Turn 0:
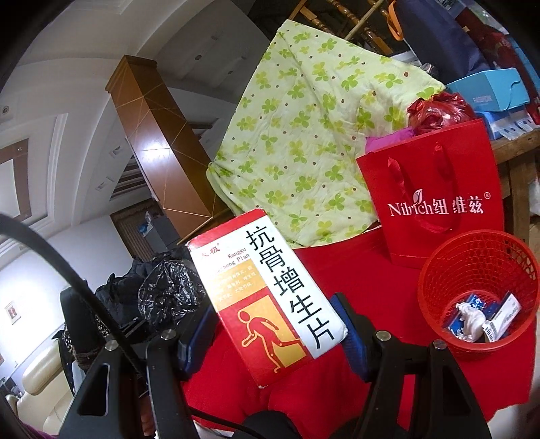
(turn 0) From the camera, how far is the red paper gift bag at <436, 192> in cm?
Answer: Along the camera's viewing axis, the red paper gift bag at <436, 192> is 32.7 centimeters out.
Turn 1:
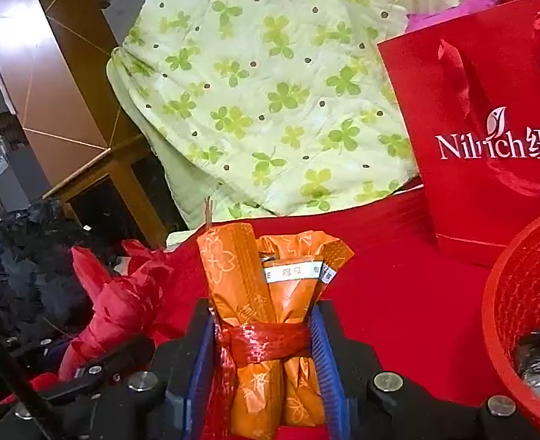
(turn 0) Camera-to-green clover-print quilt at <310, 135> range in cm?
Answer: The distance between the lens and the green clover-print quilt at <310, 135> is 109.5 centimeters.
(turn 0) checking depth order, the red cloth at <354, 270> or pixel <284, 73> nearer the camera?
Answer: For the red cloth at <354, 270> versus pixel <284, 73>, closer to the camera is the red cloth at <354, 270>.
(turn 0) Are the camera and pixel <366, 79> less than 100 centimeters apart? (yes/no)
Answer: Yes.
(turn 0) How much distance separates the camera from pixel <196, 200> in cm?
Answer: The camera is separated from pixel <196, 200> by 129.4 centimeters.
